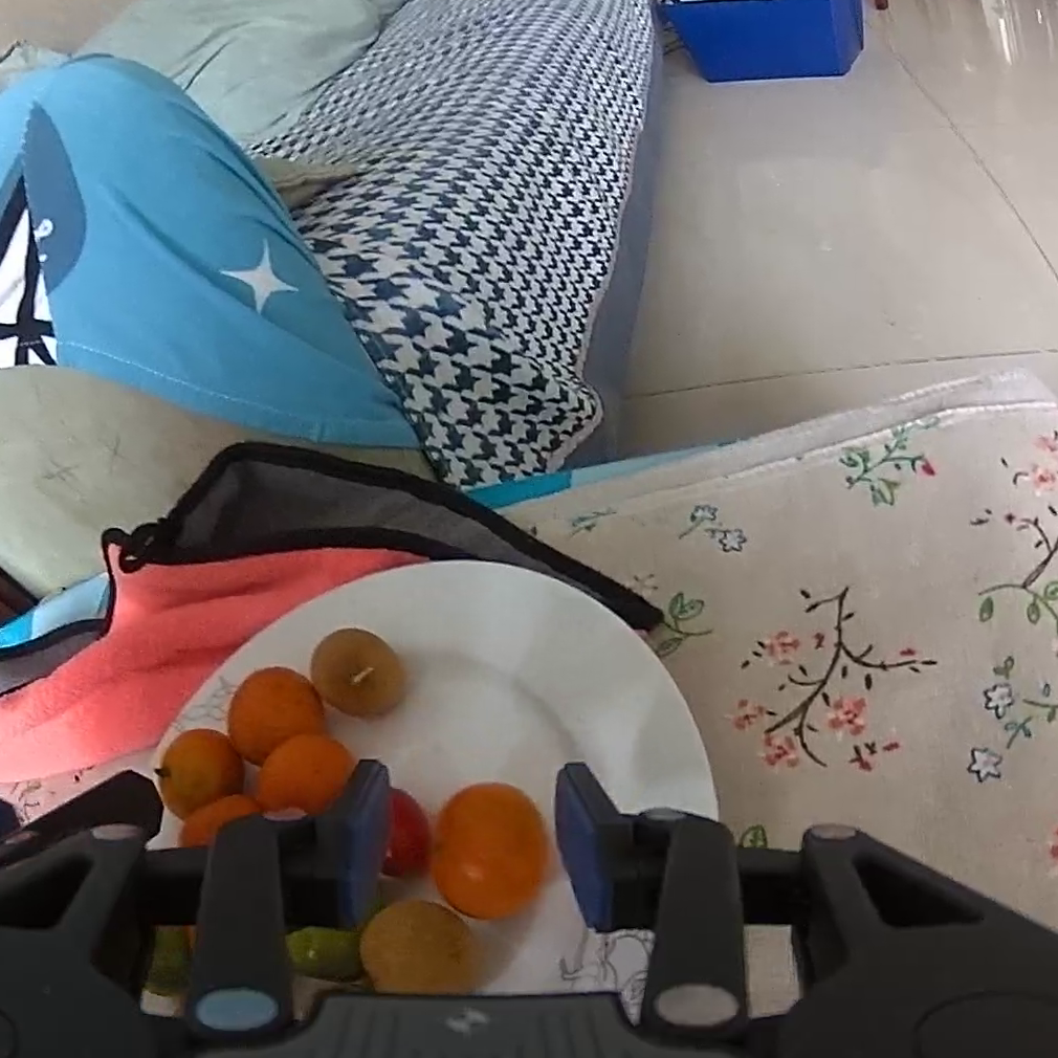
Q: 5 cm wide hole, the brown fruit seen at (356,669) pass or not
(yes/no)
A: yes
Q: How far away from the viewer does the brown fruit seen at (356,669) sit?
A: The camera sees the brown fruit seen at (356,669) at a depth of 23.1 cm.
